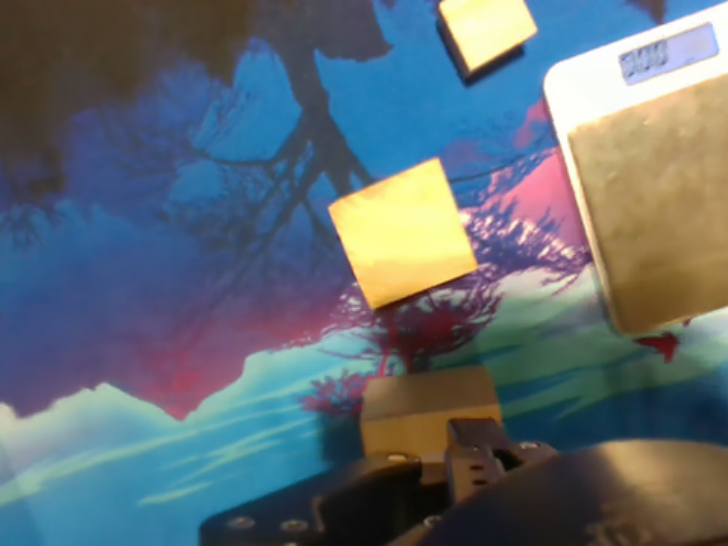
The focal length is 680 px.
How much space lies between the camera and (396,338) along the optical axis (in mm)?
339

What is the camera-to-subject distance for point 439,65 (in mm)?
316

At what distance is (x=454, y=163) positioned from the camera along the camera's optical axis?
322 millimetres

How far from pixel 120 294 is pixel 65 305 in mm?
29

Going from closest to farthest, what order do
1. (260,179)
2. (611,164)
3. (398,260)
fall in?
(398,260) → (611,164) → (260,179)

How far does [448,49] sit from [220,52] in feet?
0.347

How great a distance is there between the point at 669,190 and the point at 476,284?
9.4cm

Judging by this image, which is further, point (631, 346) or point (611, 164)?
point (631, 346)

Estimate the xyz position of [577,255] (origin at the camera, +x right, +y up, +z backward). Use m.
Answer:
(0.100, 0.008, -0.324)

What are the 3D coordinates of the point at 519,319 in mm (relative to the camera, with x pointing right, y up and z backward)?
(75, -22, -333)

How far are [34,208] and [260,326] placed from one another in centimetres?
12.6

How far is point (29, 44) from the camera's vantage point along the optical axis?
32.8cm

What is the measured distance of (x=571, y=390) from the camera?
0.337 m

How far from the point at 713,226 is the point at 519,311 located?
9.2 centimetres

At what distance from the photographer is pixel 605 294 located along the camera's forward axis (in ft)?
1.048

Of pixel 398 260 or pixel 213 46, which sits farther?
pixel 213 46

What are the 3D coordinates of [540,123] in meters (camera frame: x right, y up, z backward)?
(0.081, 0.069, -0.317)

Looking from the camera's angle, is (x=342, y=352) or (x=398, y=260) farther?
(x=342, y=352)

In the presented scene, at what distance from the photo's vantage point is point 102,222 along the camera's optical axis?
1.112 ft

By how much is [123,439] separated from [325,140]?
185 mm

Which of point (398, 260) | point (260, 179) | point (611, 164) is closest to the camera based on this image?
point (398, 260)

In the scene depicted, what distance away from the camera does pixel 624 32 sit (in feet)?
1.010

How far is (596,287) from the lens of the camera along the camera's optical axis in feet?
1.070
